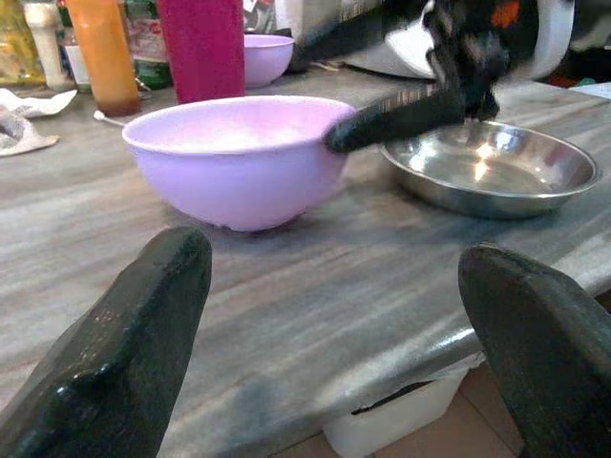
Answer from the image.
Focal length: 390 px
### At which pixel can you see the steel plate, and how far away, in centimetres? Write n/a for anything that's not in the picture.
492,171, 31 cm

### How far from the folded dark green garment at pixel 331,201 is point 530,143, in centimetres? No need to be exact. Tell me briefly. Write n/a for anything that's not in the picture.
n/a

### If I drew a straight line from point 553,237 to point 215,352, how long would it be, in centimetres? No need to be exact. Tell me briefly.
About 22 cm apart.

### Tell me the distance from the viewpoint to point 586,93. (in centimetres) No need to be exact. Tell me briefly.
Estimated at 59 cm.

